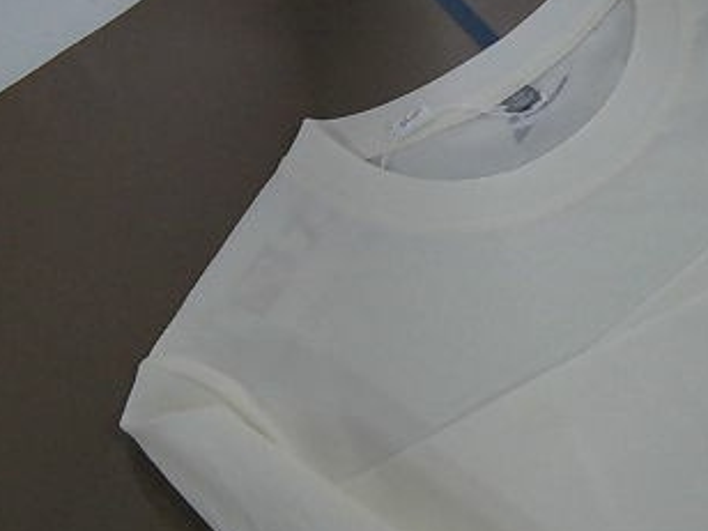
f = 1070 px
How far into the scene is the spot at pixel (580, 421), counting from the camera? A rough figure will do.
41 cm

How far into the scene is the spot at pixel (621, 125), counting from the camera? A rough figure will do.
46 cm

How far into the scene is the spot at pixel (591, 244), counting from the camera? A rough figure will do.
44 cm

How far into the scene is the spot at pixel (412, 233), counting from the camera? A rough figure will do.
46 cm

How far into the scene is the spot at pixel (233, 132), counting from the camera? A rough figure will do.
50 cm

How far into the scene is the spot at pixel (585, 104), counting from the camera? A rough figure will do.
47 cm

